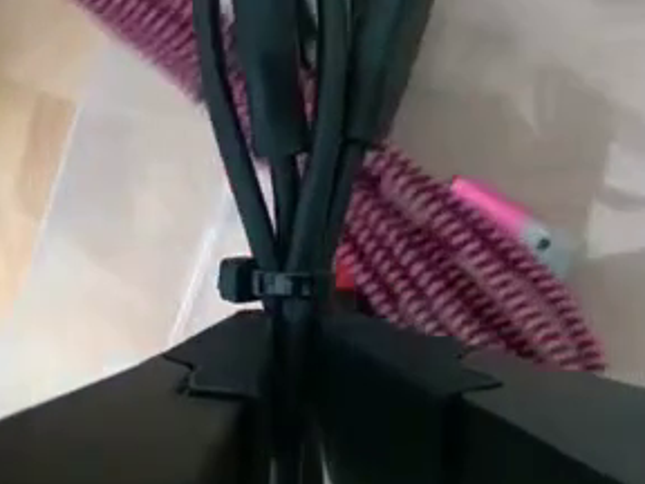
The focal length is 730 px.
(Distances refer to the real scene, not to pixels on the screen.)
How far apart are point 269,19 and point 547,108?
8.1 cm

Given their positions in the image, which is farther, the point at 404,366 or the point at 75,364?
the point at 75,364

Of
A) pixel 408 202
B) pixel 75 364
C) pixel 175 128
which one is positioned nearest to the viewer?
pixel 408 202

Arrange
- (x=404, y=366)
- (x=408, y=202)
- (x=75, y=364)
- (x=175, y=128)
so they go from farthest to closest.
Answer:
(x=75, y=364) > (x=175, y=128) > (x=408, y=202) > (x=404, y=366)

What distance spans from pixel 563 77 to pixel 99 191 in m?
0.147

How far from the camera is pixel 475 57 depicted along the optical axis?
169mm

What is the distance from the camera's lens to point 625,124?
15.3 centimetres

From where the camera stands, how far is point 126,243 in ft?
0.749

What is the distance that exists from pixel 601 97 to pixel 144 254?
0.136 m

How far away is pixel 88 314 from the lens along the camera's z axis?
0.239 meters

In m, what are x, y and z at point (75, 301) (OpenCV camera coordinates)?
(-0.086, 0.021, 0.242)

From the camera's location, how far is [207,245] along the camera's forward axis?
0.211 m

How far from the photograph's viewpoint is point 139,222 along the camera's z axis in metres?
0.225

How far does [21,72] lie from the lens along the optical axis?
25.7 centimetres

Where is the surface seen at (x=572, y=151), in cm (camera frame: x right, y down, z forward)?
(5.1, -1.9, 15.9)

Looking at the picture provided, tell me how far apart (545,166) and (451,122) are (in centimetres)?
2.3

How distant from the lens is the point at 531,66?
162 mm

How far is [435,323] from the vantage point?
151mm

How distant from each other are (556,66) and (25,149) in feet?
0.610

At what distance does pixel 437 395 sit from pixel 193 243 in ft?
0.512

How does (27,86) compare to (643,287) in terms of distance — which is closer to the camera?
(643,287)

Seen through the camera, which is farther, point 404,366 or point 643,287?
point 643,287

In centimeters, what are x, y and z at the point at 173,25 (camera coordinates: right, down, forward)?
(-3.1, -4.4, 14.4)
